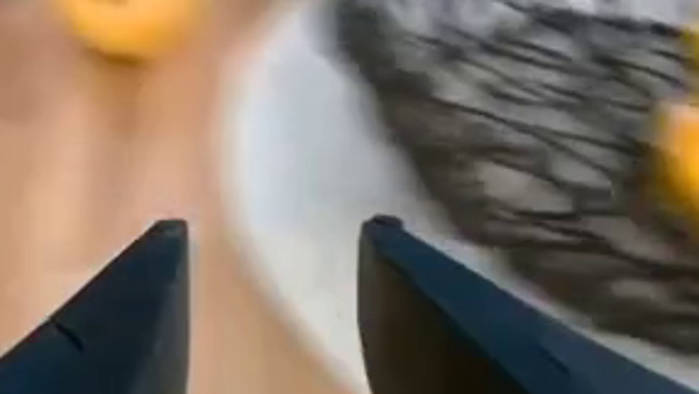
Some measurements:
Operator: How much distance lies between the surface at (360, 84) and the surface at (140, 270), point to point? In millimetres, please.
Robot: My estimate is 327mm.
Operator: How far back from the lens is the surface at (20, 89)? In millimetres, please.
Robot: The camera is 385mm from the surface at (20, 89).
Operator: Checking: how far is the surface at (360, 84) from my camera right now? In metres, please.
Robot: Looks like 0.404m.
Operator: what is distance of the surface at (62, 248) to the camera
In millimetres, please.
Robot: Estimated at 322mm.
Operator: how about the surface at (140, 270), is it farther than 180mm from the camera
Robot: no
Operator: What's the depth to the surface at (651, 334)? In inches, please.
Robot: Depth: 11.8in.
